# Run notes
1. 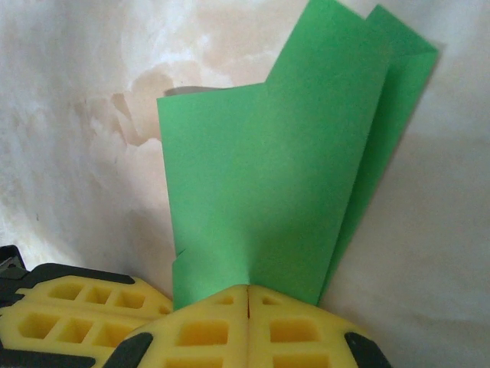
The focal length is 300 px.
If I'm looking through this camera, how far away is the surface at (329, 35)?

about 2.5 inches

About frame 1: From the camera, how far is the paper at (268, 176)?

about 3.1 inches

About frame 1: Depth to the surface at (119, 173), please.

about 5.2 inches

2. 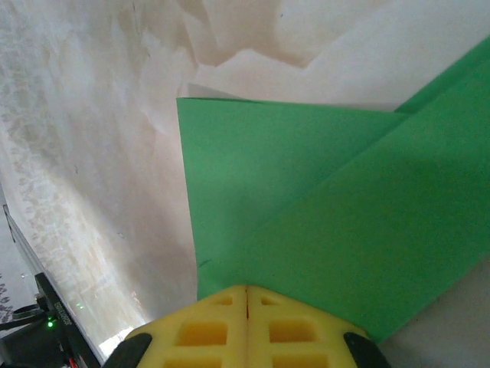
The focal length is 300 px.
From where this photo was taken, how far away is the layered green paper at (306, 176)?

about 2.6 inches

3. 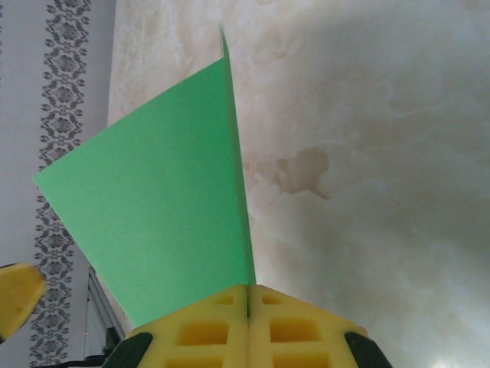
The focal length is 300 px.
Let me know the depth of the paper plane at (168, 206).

about 4.1 inches

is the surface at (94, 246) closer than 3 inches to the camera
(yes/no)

no

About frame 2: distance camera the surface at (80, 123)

about 6.2 inches

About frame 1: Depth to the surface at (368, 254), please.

about 2.7 inches

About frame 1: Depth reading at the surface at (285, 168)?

about 2.9 inches

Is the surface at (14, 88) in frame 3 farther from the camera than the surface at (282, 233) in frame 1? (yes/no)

yes

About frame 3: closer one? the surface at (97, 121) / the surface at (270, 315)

the surface at (270, 315)

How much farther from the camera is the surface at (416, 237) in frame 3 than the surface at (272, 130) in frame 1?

1.9 inches

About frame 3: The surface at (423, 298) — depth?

about 4.7 inches

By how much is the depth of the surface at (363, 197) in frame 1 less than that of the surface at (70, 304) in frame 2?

10.0 inches

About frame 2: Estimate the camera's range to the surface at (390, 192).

about 2.1 inches

